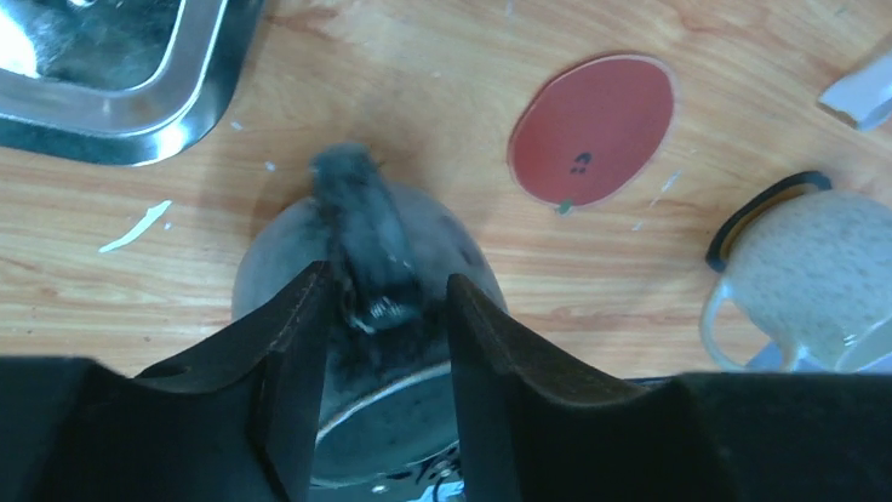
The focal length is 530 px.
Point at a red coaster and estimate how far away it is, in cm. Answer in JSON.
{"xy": [594, 125], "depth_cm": 23.6}
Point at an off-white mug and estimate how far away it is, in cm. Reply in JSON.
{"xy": [807, 278], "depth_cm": 28.1}
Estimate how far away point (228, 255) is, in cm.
21.7
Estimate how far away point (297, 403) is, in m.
0.097
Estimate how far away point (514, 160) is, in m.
0.235
